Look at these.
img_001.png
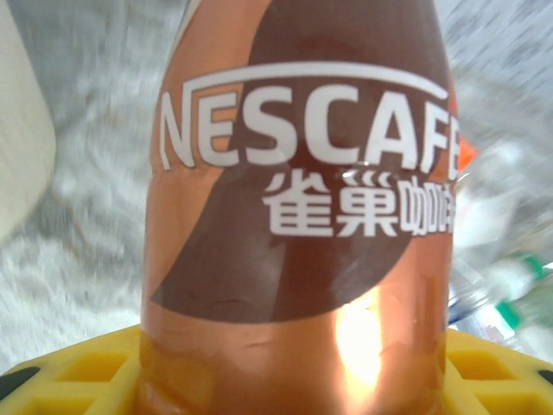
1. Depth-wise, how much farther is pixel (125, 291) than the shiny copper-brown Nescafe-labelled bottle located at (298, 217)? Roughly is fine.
Approx. 22cm.
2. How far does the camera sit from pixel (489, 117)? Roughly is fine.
Approx. 49cm.
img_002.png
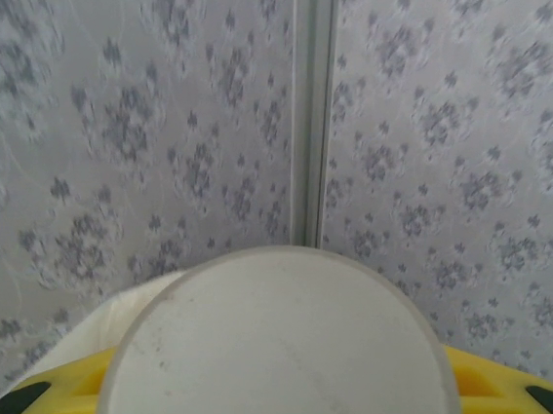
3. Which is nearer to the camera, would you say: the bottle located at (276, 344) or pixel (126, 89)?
The bottle located at (276, 344).
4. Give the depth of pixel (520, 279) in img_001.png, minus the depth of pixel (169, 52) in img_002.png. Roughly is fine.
8cm.
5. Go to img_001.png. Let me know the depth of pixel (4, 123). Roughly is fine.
Approx. 19cm.
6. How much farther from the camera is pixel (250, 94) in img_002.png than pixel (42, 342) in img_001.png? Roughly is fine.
12cm.
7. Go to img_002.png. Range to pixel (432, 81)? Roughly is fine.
Approx. 38cm.
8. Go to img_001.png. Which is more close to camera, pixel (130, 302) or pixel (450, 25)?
Pixel (130, 302).
